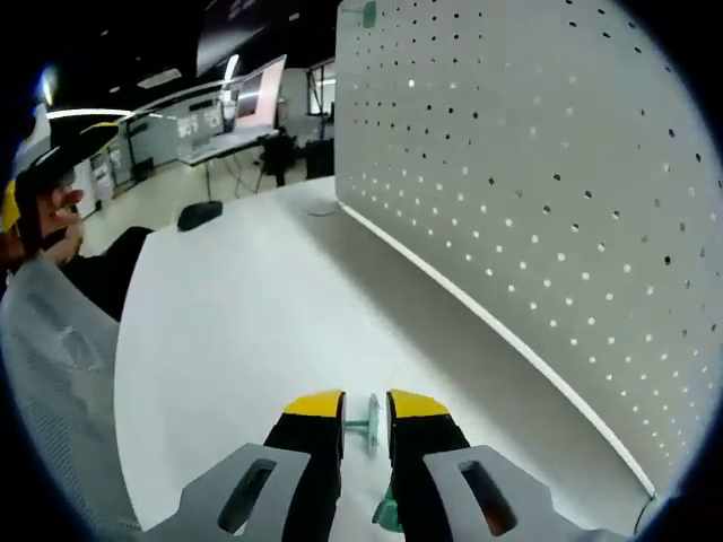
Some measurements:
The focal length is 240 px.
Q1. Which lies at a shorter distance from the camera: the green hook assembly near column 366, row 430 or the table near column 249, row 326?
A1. The green hook assembly is nearer.

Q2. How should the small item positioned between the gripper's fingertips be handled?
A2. It should be grasped gently but securely between the two fingertips, as it appears small and thin.

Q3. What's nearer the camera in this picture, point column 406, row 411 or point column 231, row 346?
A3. Pretty sure it's point column 406, row 411.

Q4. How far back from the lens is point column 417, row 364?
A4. 18.1 centimetres, roughly.

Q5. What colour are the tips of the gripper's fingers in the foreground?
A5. The tips of the gripper's fingers are yellow.

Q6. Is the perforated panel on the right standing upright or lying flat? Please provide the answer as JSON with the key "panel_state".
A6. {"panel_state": "upright"}

